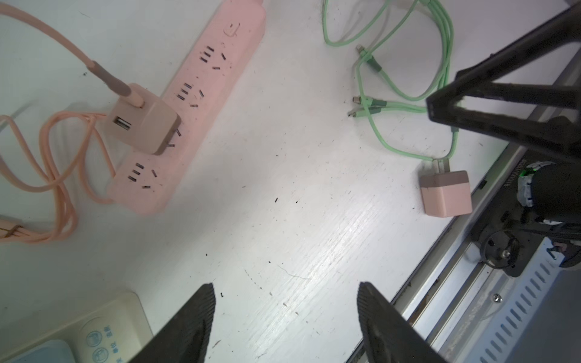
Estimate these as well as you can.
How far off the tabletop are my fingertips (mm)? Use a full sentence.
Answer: The tool tip's height over the tabletop is 128 mm.
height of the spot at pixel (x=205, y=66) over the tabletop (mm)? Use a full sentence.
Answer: Relative to the tabletop, the height of the spot at pixel (x=205, y=66) is 28 mm.
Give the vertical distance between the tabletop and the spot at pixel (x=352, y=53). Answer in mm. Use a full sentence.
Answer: The spot at pixel (x=352, y=53) is 0 mm above the tabletop.
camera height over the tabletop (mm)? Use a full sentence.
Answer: The lens's height over the tabletop is 227 mm.
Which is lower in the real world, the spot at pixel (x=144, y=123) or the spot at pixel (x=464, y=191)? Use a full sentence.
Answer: Of the spot at pixel (x=144, y=123) and the spot at pixel (x=464, y=191), the spot at pixel (x=464, y=191) is lower.
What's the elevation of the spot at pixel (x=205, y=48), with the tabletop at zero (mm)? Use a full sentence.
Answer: Relative to the tabletop, the height of the spot at pixel (x=205, y=48) is 28 mm.
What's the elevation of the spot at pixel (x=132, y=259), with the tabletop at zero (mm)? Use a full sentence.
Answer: Relative to the tabletop, the height of the spot at pixel (x=132, y=259) is 0 mm.
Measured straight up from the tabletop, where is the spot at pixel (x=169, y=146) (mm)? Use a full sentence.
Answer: Relative to the tabletop, the height of the spot at pixel (x=169, y=146) is 28 mm.
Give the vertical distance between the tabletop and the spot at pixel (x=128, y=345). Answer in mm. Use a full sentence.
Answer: Measured up from the tabletop, the spot at pixel (x=128, y=345) is at 20 mm.
